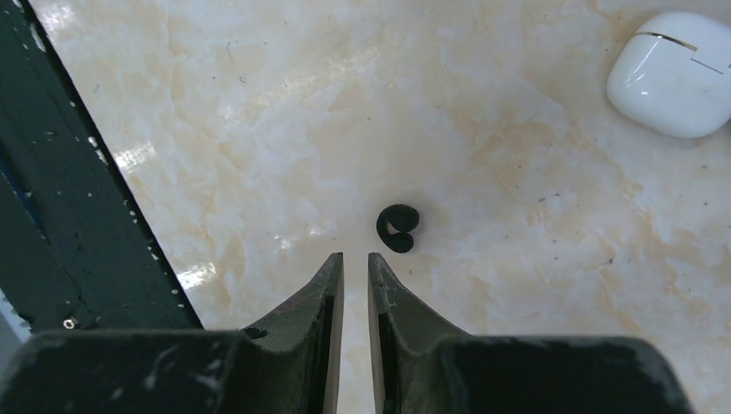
What's the camera depth reading for the black earbud at (397, 228) (cm)? Just the number.
20.1

What's the camera depth reading for the white oval case at (676, 72) (cm)? Just the number.
15.3

What's the camera depth reading for the point at (559, 119) (cm)? Just the number.
18.5

What's the camera depth reading for the point at (50, 208) (cm)? Just the number.
22.7

What's the camera depth reading for the point at (241, 104) (cm)? Just the number.
19.9

What's the camera depth reading for the point at (456, 63) (cm)? Just the number.
18.2

